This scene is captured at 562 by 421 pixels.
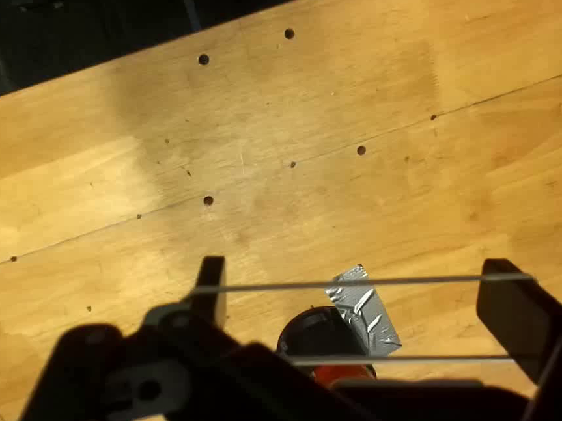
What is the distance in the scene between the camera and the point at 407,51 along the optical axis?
450 millimetres

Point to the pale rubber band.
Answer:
[288,287]

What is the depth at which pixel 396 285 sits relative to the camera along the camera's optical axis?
53.8cm

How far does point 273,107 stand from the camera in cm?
44.7

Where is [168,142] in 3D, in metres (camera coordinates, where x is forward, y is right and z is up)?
(0.442, -0.105, 0.064)

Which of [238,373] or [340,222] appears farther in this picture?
[340,222]

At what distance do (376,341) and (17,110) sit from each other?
442 millimetres

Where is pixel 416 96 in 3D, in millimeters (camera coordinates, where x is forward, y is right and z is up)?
(467, 131, 110)

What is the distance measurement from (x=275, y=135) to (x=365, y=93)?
0.312 ft

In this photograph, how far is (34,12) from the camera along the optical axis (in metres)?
1.095

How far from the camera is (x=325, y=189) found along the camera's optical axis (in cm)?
48.4

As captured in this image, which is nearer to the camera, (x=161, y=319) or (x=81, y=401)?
(x=81, y=401)

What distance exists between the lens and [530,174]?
0.516 m

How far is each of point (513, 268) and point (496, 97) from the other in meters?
0.383

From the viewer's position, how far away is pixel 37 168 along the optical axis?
1.415 feet

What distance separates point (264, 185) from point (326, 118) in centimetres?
8.9

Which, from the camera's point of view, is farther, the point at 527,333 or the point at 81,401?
the point at 527,333

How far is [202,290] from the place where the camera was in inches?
5.19
